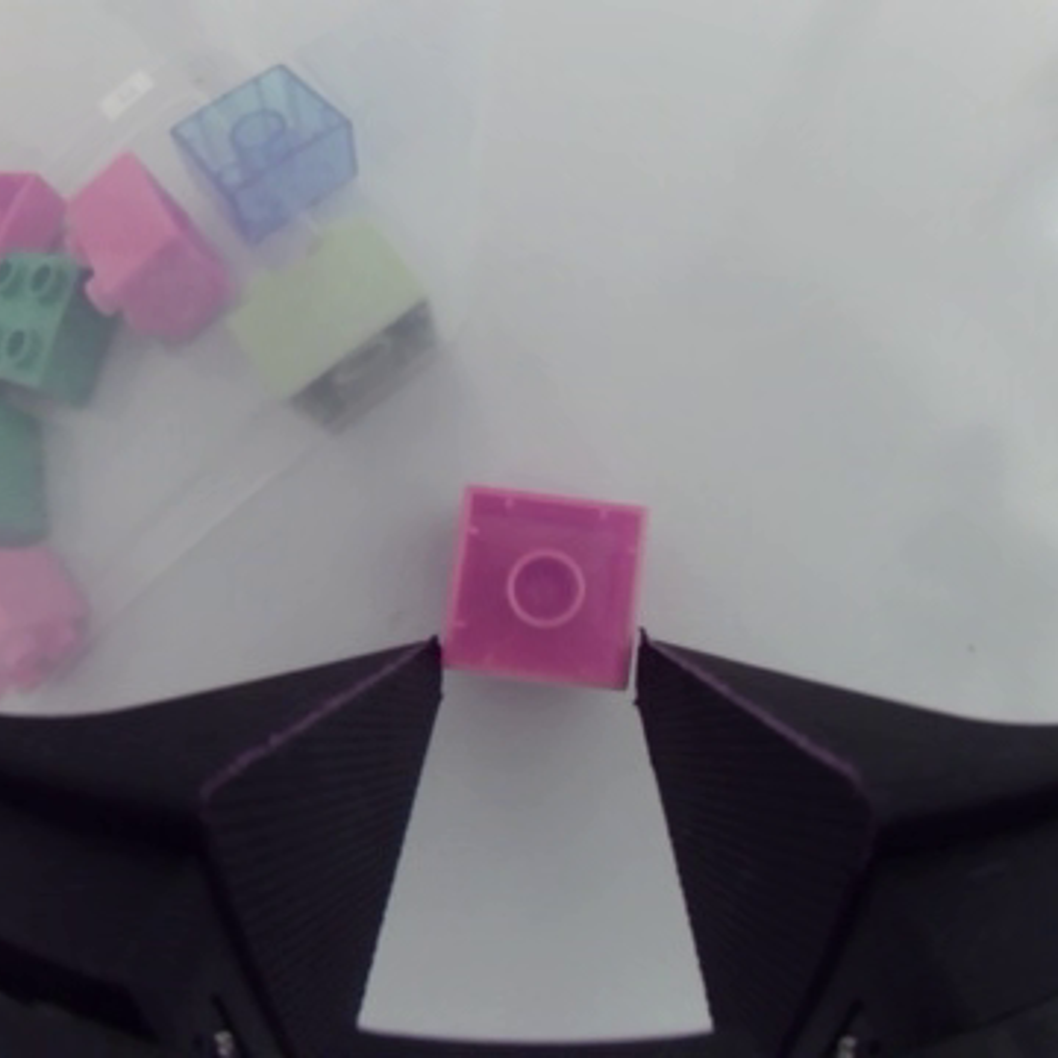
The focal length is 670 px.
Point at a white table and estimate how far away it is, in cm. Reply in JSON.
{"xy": [947, 354], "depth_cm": 14.0}
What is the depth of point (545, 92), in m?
0.151
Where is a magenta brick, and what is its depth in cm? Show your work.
Location: (556, 592)
Opposite edges: (532, 680), (558, 497)
Apparent size = sqrt((558 - 532)**2 + (680 - 497)**2) = 185 px
Actual size ~ 3.1 cm
Distance = focal length * actual size / apparent size = 670 * 3.1 / 185 = 11.2 cm
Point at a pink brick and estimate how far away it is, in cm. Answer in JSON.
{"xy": [148, 242], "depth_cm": 11.2}
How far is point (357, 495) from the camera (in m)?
0.134
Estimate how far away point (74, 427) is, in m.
0.136
